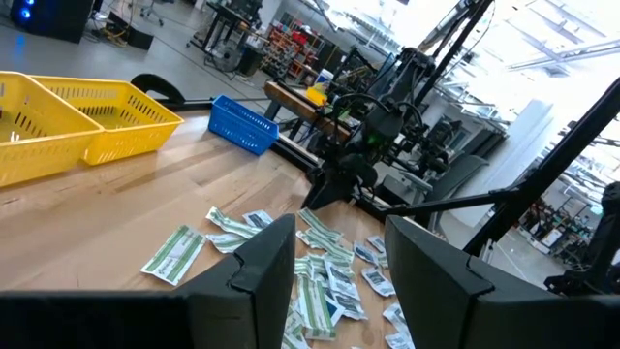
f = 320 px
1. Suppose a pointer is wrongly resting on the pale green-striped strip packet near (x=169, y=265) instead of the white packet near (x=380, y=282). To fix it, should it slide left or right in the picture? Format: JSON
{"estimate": "right"}
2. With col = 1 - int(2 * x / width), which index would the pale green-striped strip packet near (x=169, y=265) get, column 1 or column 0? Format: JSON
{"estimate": "column 1"}
